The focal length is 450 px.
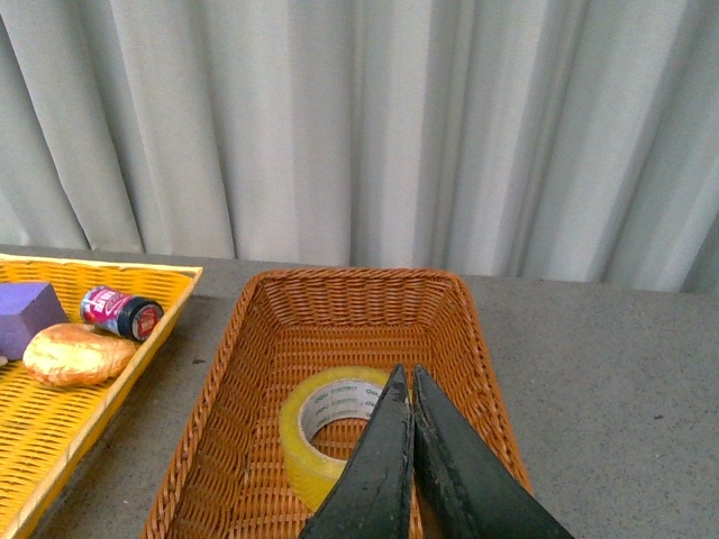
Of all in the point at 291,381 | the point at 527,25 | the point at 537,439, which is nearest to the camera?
the point at 537,439

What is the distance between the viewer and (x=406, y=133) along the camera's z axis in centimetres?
55.0

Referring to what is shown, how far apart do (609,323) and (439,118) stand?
33.2 centimetres

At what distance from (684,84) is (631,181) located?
11.9cm

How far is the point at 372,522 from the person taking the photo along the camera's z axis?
6.0 centimetres

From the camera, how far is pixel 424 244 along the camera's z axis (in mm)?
640

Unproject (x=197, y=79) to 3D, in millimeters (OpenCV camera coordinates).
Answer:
(-192, -232, 525)

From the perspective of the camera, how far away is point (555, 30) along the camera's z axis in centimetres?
48.8

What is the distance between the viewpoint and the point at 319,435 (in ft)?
1.26

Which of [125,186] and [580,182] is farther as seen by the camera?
[125,186]

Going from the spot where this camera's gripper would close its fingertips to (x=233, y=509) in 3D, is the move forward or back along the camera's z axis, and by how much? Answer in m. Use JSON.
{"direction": "forward", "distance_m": 0.231}

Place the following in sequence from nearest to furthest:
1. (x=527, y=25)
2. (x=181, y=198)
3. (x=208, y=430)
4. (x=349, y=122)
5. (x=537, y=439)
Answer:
(x=208, y=430), (x=537, y=439), (x=527, y=25), (x=349, y=122), (x=181, y=198)

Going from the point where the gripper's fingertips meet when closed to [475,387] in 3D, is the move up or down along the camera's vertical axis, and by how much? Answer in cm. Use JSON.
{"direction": "down", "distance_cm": 7.4}

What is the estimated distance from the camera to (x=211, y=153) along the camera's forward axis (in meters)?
0.58

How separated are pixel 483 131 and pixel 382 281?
236mm

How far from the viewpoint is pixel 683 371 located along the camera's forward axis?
1.578 ft

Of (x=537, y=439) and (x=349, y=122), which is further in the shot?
(x=349, y=122)

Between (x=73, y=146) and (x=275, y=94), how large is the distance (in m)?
0.27

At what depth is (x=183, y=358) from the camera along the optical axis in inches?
19.14

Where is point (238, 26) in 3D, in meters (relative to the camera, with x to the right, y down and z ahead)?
(-0.137, -0.281, 0.500)

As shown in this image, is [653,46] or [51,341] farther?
[653,46]

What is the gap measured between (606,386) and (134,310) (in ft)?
1.62

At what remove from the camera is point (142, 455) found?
0.38 metres

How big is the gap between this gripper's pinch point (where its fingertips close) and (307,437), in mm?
287

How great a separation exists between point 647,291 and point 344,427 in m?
0.48

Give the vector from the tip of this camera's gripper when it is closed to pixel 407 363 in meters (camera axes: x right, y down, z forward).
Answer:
(0.041, 0.069, 0.365)

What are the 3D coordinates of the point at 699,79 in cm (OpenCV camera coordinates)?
(39.2, -22.7, 51.2)
